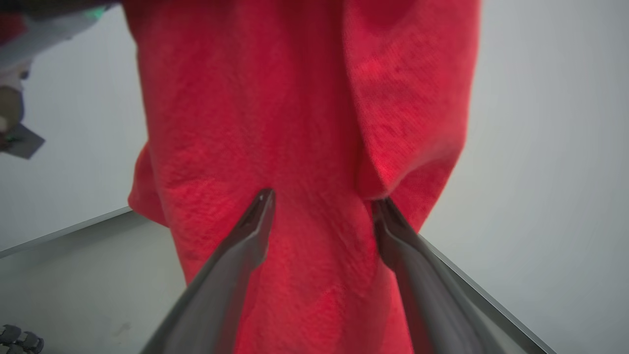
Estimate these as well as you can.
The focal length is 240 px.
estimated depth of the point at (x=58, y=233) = 46.9 cm.
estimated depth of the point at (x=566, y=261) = 42.3 cm.
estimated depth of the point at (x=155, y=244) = 56.1 cm.
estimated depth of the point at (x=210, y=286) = 6.6 cm.
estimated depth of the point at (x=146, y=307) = 46.3 cm.
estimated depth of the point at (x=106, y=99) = 38.9 cm.
